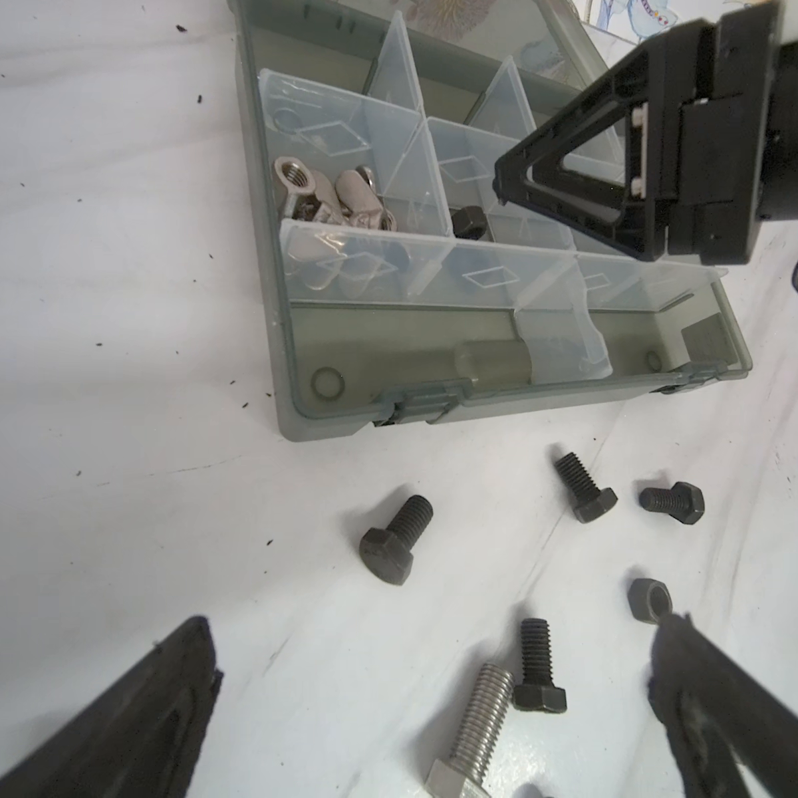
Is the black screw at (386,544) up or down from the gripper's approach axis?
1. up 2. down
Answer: 2
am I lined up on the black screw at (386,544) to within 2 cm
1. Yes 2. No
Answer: 2
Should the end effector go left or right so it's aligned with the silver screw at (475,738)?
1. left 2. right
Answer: 2
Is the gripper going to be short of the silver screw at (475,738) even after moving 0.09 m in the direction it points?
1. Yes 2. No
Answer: 2
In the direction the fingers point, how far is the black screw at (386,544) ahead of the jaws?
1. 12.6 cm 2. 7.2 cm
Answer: 2
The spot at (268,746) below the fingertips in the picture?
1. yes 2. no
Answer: 1
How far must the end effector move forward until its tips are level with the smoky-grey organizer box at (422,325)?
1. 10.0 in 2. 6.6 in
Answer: 2
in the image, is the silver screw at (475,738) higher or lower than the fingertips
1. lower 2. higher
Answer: 1
